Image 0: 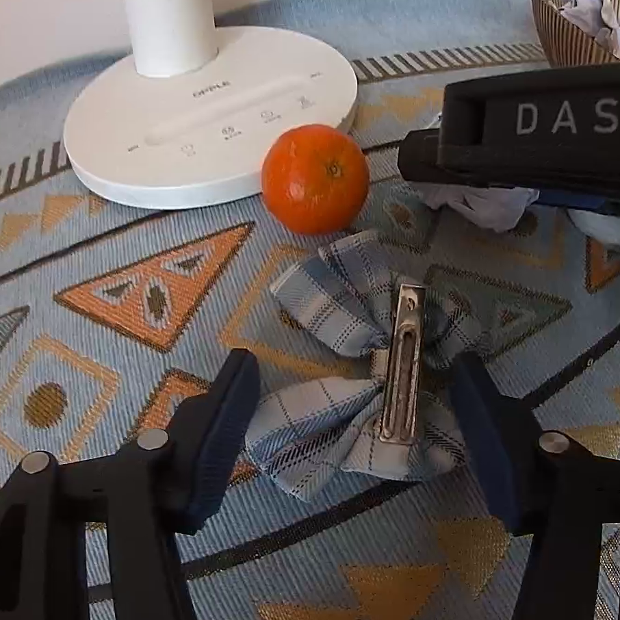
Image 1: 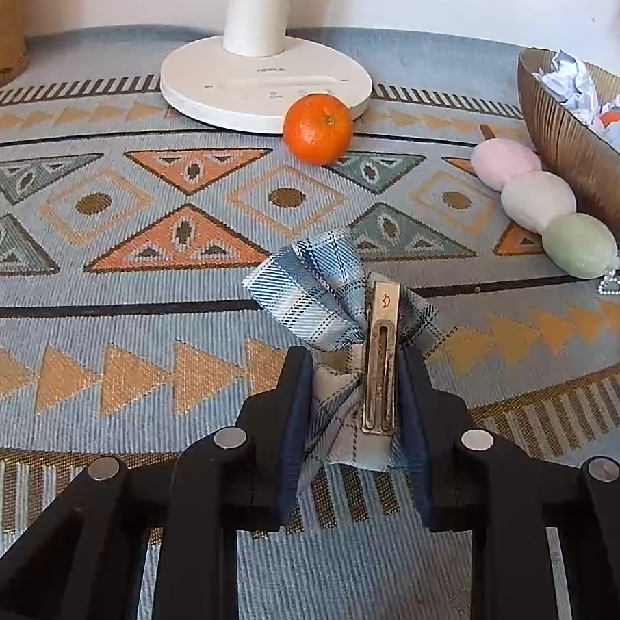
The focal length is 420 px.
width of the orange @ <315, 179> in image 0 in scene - 3.8 cm
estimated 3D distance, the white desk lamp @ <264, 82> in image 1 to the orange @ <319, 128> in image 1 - 8.1 cm
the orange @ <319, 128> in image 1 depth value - 21.5 cm
